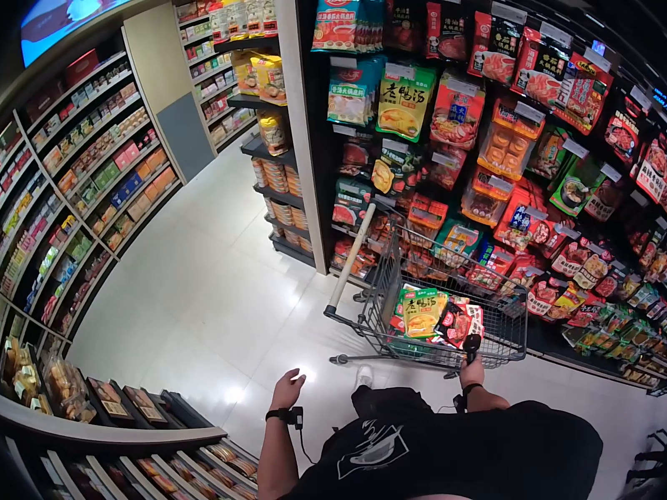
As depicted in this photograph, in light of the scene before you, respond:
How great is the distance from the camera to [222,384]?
1377 millimetres

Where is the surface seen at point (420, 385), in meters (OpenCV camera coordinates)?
(0.549, 0.879, 1.418)

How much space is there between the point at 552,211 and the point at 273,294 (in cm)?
176.5

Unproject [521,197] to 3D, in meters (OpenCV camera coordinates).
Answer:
(0.781, -0.218, 0.841)

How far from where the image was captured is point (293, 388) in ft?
2.095

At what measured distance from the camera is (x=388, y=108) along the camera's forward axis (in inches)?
32.25

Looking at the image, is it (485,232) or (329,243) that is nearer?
(485,232)

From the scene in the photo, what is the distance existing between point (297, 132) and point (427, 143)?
547mm

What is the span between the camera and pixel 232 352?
1.555 metres

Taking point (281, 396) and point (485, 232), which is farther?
point (485, 232)

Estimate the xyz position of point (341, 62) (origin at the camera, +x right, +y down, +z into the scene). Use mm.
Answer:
(19, -626, 690)

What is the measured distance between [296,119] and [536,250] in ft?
4.116

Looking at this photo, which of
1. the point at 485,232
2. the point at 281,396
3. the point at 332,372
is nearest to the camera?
the point at 281,396

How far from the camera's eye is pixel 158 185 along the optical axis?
2132 mm

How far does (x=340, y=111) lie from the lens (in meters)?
0.868

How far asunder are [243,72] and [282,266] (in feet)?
4.400

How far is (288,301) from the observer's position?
174.6 cm

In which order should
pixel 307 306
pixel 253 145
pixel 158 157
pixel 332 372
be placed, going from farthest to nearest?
1. pixel 158 157
2. pixel 307 306
3. pixel 332 372
4. pixel 253 145

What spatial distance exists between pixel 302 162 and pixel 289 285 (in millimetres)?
993

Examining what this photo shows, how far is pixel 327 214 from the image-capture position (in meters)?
1.367

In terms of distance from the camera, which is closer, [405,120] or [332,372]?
[405,120]

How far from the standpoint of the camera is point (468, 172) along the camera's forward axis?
3.145 feet

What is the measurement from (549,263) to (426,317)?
0.711 meters
